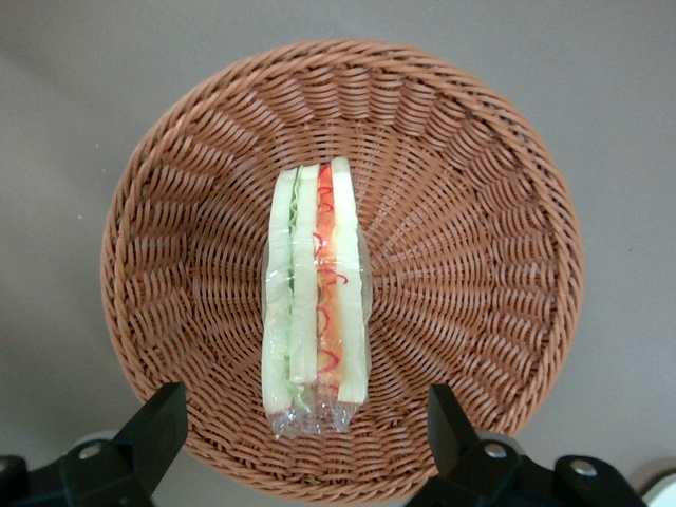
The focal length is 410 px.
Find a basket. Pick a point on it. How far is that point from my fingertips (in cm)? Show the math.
Where the fingertips would meet: at (310, 390), depth ≈ 16.3 cm
Basket: at (485, 264), depth ≈ 28.6 cm
Forward = object depth - fingertip depth = 28.6 - 16.3 = 12.3 cm
Right of the fingertips ≈ 11.3 cm
Down from the fingertips ≈ -4.9 cm
Total distance = sqrt(forward^2 + right^2 + down^2) = sqrt(12.3^2 + 11.3^2 + (-4.9)^2) = 17.4 cm
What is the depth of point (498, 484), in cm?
9.1
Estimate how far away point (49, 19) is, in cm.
26.9
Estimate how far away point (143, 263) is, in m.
0.26
